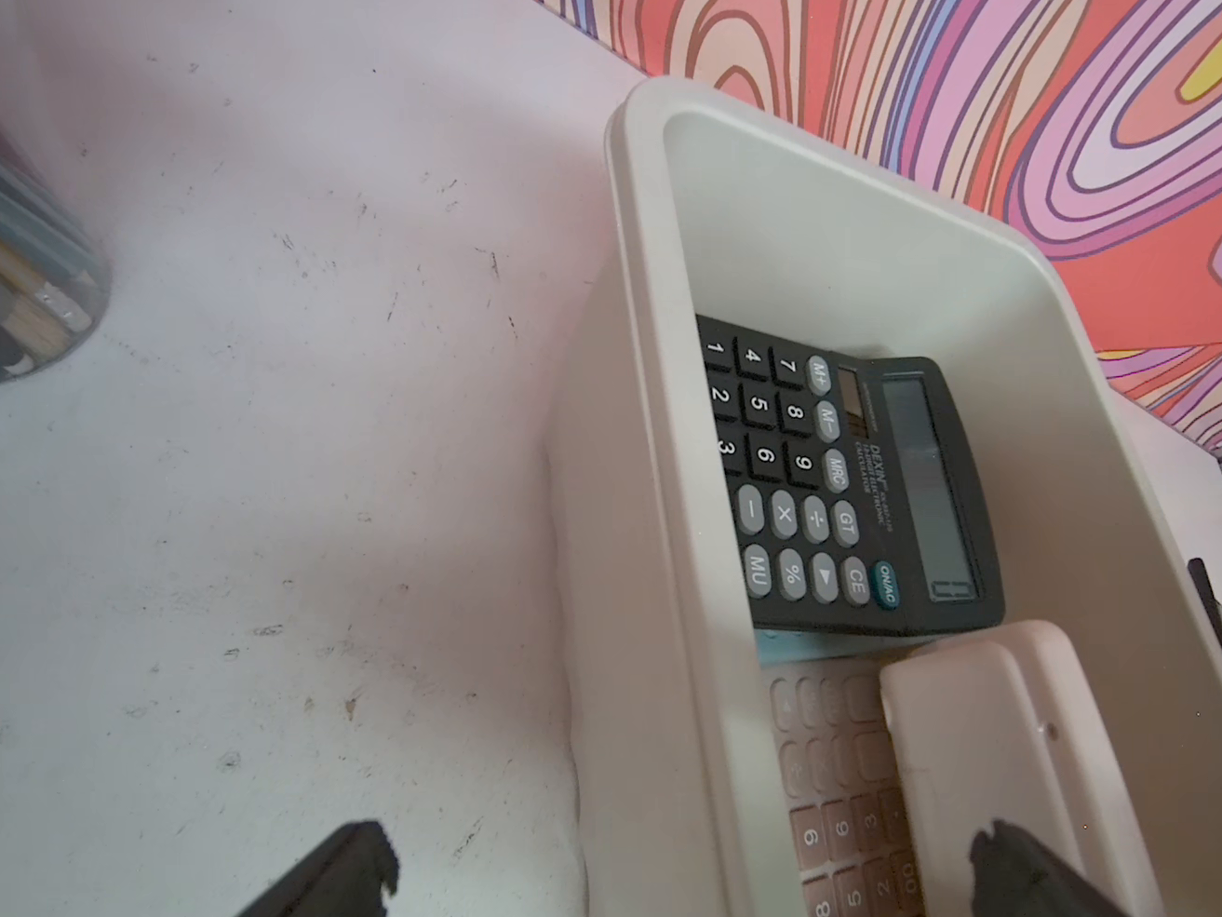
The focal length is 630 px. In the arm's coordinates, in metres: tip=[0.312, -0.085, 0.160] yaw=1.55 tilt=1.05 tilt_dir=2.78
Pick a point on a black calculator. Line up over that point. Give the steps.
Black calculator: pixel (854, 488)
Spot straight below the gripper: (458, 861)
Error right in the picture: about 0.117 m
Error up in the picture: about 0.123 m
Picture right, in the arm's axes = (cos(yaw), sin(yaw)) = (cos(1.55), sin(1.55)) = (0.021, 1.000)
Picture up, in the arm's axes = (-sin(yaw), cos(yaw)) = (-1.000, 0.021)
Move = error right * picture right + error up * picture up = 0.117 * (0.021, 1.000) + 0.123 * (-1.000, 0.021) = (-0.121, 0.120) m
New position = tip + move = (0.312, -0.085) + (-0.121, 0.120) = (0.191, 0.035) m
Distance to move = sqrt((-0.121)^2 + 0.120^2) = 0.170 m
Lined up to begin with (within 0.02 m)? 0.170 >= 0.02, so no
